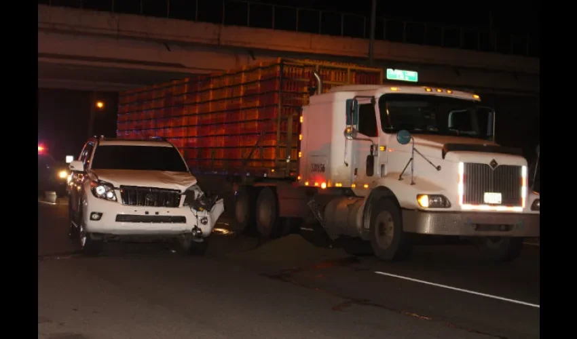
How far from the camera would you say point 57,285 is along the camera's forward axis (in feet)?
33.9

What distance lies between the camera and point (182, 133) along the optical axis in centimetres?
2162

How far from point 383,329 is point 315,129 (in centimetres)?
794

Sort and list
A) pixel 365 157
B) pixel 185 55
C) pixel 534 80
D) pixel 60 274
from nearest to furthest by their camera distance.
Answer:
pixel 60 274
pixel 365 157
pixel 185 55
pixel 534 80

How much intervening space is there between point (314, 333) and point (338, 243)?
27.9 feet

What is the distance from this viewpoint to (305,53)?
36094mm

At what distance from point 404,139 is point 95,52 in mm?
22809

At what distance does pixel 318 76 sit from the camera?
53.3 feet

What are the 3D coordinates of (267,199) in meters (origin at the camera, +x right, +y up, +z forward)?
(-0.45, -0.66, 17.55)

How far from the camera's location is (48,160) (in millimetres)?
33156

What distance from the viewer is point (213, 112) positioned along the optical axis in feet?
64.9

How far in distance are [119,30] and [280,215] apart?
17895 mm

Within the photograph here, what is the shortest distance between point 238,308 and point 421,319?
202cm

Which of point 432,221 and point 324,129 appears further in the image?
point 324,129

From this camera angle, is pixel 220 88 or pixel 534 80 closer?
pixel 220 88

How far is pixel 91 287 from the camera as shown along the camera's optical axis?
33.7ft

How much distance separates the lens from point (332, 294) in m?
10.1

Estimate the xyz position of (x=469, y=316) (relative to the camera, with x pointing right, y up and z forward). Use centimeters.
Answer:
(200, -162, 889)

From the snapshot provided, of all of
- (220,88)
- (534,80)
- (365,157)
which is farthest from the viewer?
(534,80)

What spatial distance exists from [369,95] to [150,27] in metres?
20.2

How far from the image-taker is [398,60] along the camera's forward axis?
38469 mm

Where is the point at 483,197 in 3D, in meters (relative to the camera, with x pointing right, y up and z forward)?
(3.12, -0.45, 12.90)

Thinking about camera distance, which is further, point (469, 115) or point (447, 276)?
point (469, 115)
